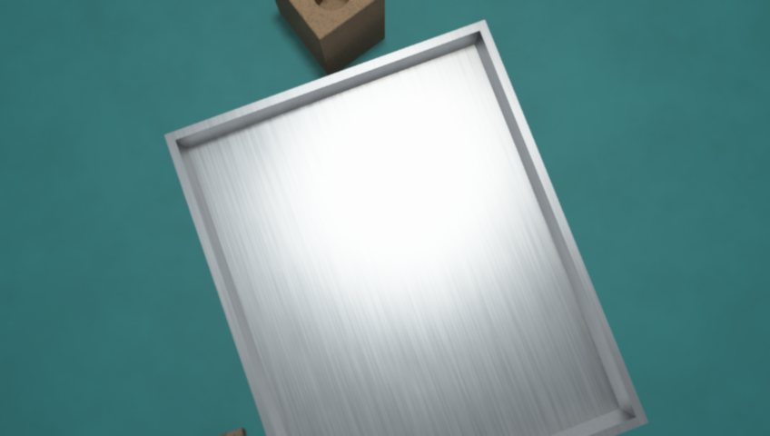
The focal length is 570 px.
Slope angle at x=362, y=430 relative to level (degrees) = 0
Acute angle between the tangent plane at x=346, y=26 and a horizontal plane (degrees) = 89
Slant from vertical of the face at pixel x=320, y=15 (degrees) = 90
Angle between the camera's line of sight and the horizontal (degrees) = 84
